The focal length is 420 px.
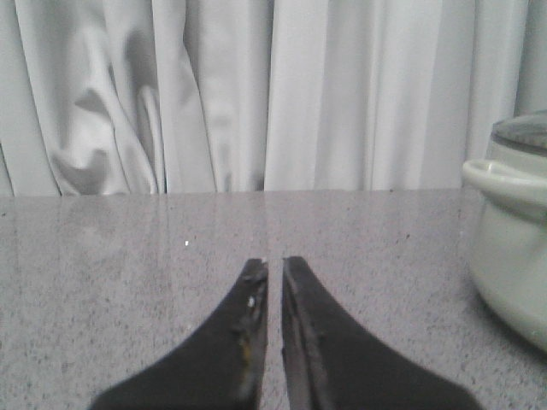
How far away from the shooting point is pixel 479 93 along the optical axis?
689 mm

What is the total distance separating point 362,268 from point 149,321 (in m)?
0.205

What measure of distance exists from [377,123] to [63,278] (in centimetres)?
50.7

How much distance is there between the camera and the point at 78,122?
663 millimetres

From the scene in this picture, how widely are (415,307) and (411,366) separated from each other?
30.7cm

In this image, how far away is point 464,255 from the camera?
1.470 feet

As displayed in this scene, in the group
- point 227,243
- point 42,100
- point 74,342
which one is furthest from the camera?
point 42,100

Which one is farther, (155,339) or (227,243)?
(227,243)

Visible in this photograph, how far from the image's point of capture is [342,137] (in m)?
0.693

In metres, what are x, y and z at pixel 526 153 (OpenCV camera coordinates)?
(0.161, -0.022, 0.271)

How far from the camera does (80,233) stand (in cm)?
51.2

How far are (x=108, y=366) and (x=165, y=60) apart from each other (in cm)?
46.2

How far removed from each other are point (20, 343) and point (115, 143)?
40.6 cm

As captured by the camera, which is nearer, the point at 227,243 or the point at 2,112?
the point at 227,243

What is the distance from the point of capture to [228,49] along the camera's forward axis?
0.651 metres

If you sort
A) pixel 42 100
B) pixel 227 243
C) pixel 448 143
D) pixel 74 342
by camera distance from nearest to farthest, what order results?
pixel 74 342
pixel 227 243
pixel 42 100
pixel 448 143

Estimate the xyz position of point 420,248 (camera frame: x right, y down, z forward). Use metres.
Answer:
(0.163, 0.067, 0.468)

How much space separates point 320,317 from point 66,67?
68.5 cm

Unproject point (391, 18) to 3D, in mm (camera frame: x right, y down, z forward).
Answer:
(179, -258, 646)

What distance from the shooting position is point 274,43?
65.1 centimetres

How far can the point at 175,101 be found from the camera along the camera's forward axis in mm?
639

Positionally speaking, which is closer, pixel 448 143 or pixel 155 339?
pixel 155 339

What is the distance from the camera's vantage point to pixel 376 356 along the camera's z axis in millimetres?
65
